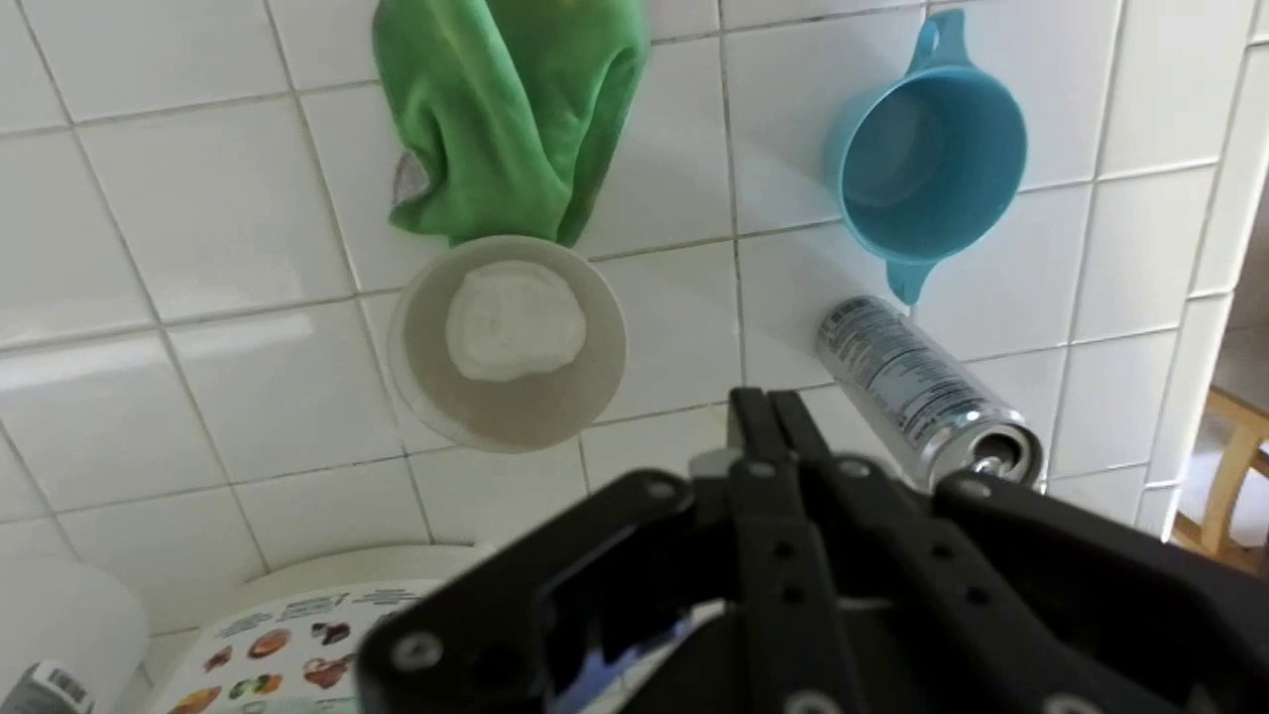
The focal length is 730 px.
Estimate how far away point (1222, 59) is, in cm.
41.7
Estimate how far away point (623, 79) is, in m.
0.378
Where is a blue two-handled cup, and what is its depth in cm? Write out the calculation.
Location: (927, 140)
Edges: (869, 92), (997, 221)
Size in the image = √((997 − 869)² + (221 − 92)²) = 182 px
Real size ≈ 9.4 cm
Distance from the camera = focal length × real size ÷ size in the image = 730 × 9.4 ÷ 182 = 37.7 cm
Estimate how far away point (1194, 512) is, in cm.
162.8
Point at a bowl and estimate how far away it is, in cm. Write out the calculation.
Location: (509, 417)
Edges: (388, 344), (626, 344)
Size in the image = 626 − 388 = 238 px
Real size ≈ 12.7 cm
Distance from the camera = focal length × real size ÷ size in the image = 730 × 12.7 ÷ 238 = 39.0 cm
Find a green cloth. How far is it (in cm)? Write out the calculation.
Location: (509, 72)
Edges: (396, 123), (624, 123)
Size in the image = 624 − 396 = 228 px
Real size ≈ 11.8 cm
Distance from the camera = focal length × real size ÷ size in the image = 730 × 11.8 ÷ 228 = 37.8 cm
